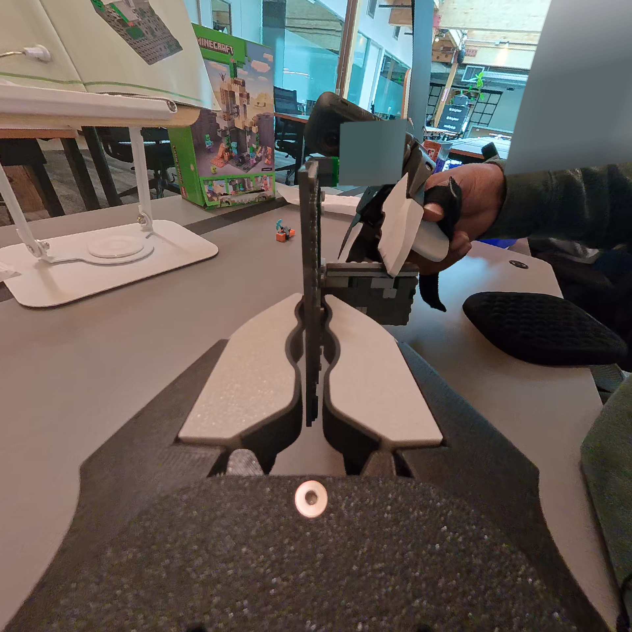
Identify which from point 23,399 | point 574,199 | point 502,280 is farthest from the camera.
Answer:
point 502,280

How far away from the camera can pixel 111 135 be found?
6.156 ft

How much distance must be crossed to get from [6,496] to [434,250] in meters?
0.306

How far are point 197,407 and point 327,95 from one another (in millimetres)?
256

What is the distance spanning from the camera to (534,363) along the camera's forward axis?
0.300 metres

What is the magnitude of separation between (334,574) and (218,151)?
2.031 ft

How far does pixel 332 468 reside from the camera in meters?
0.186

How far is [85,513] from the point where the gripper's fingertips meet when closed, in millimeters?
113

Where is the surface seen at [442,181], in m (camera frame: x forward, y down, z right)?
(0.231, -0.117, 0.110)

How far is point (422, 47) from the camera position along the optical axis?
93.9 cm

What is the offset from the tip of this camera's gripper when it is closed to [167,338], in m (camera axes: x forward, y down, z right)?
(0.114, 0.031, -0.143)

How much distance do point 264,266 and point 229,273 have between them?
5.1 cm

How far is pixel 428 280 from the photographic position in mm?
259

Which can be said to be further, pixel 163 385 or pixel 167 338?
pixel 167 338

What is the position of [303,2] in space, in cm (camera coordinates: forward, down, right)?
(485.0, -573.4, -22.0)

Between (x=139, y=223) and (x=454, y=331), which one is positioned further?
(x=139, y=223)

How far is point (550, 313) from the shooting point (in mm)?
354

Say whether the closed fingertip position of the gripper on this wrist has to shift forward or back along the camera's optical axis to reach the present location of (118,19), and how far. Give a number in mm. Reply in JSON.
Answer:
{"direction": "forward", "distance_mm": 133}

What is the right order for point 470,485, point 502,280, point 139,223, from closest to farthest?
point 470,485
point 139,223
point 502,280

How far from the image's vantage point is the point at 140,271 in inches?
13.15

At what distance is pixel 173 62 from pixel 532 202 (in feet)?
1.459

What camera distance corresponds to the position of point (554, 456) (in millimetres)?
214

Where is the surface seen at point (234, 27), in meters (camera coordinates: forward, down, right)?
(4.568, -4.976, -1.398)

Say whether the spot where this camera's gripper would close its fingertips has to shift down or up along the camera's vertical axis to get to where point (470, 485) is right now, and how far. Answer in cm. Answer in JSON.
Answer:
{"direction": "down", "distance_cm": 4.5}

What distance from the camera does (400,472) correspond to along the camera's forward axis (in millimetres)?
60

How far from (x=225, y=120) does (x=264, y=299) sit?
1.302 feet

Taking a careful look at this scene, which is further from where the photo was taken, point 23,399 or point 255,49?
point 255,49
